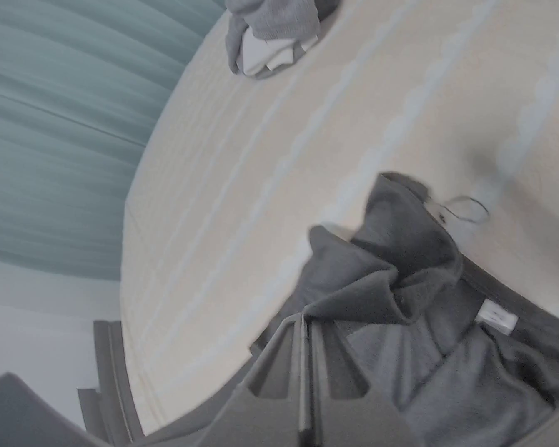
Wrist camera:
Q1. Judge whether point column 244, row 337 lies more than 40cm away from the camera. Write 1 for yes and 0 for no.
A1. 0

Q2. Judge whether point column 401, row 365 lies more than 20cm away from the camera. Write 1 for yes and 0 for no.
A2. 0

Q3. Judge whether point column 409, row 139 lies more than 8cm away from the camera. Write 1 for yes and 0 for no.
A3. 1

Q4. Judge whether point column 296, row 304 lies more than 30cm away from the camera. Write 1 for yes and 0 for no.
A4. 0

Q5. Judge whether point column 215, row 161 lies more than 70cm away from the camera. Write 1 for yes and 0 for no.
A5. 0

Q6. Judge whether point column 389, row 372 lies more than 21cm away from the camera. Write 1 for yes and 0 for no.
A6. 0

